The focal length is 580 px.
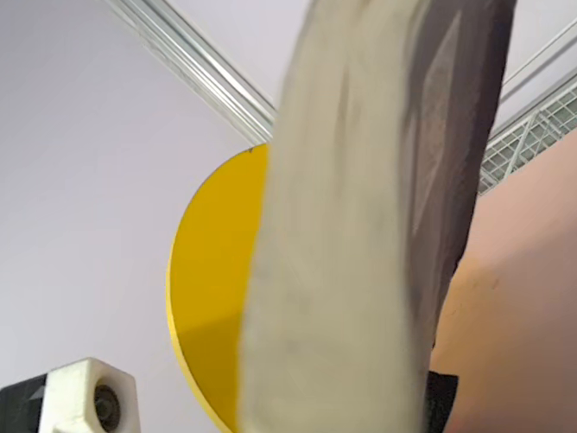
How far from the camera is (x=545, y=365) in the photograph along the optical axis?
6.98 inches

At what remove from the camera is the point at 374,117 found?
2.57 inches

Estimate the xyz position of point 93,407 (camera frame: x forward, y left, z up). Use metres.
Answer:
(0.219, 0.073, -0.069)

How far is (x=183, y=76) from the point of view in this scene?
75.0 centimetres

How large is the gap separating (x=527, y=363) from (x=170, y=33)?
2.098 ft

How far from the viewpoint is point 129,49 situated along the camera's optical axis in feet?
2.435

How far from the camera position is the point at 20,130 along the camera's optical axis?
0.674 meters

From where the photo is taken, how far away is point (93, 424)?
21.4 cm

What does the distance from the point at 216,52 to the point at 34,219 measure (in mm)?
281

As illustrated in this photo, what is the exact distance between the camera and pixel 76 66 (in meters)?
0.716

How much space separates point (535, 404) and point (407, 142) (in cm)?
13.4

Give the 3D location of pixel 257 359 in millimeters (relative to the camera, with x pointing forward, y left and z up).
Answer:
(60, 3, -14)

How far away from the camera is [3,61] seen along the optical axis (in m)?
0.692

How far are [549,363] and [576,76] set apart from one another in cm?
33.4

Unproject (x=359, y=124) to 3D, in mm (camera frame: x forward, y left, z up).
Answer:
(65, -8, 9)

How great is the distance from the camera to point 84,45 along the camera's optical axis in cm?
72.7
